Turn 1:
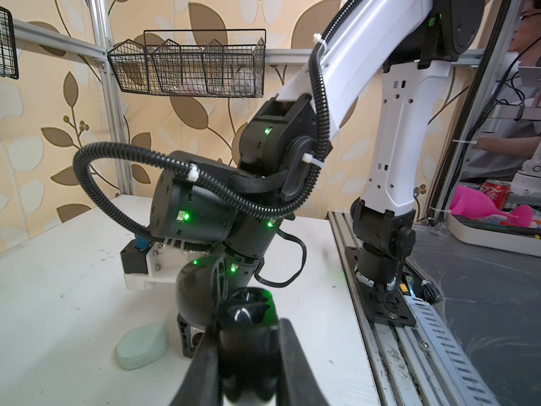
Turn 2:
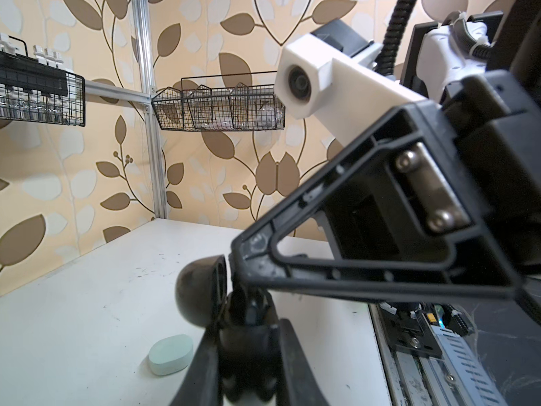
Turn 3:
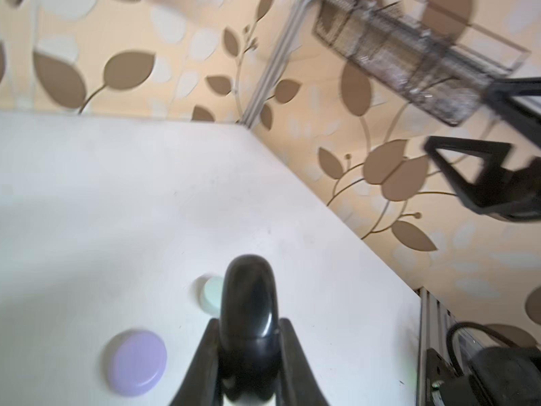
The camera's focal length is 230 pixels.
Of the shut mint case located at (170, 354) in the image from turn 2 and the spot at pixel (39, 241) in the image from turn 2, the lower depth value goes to the shut mint case located at (170, 354) in the image from turn 2.
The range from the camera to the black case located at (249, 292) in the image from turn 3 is three inches.
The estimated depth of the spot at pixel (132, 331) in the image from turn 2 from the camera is fourteen inches.
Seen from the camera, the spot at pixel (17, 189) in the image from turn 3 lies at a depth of ten inches.
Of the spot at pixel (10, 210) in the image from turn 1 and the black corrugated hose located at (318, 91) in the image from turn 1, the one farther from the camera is the spot at pixel (10, 210) in the image from turn 1.
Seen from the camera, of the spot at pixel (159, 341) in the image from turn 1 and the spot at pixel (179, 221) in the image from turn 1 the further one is the spot at pixel (159, 341) in the image from turn 1.
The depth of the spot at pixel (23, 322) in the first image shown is twelve inches.
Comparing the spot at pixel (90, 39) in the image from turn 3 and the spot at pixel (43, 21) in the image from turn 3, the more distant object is the spot at pixel (90, 39) in the image from turn 3.
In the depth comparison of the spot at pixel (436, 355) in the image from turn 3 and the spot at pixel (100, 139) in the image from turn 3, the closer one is the spot at pixel (100, 139) in the image from turn 3.
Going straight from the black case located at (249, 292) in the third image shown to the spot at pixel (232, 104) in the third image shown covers twenty-nine inches.
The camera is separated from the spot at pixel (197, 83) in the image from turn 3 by twenty-three inches.
